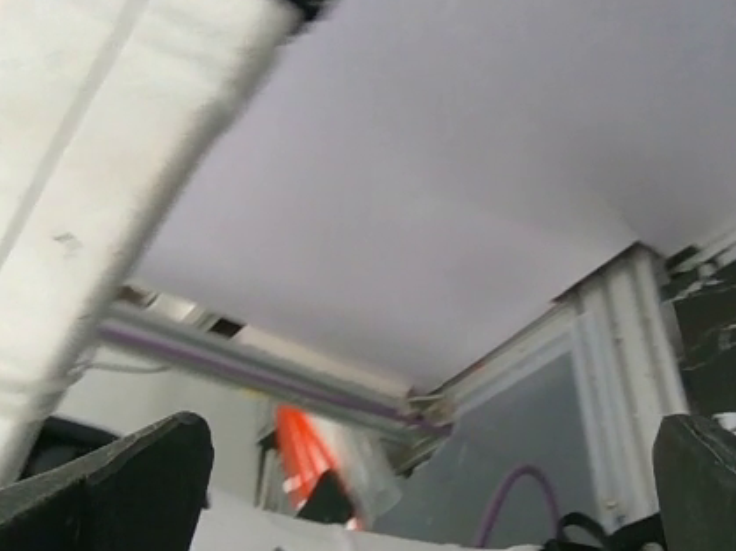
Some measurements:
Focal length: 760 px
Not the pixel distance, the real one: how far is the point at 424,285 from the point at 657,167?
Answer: 21.5 centimeters
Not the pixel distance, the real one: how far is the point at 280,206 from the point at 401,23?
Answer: 17.7 centimeters
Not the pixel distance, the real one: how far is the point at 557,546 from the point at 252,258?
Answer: 34.8 centimeters
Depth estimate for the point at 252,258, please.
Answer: 63.0 centimeters
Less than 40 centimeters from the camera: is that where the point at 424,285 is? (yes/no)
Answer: No
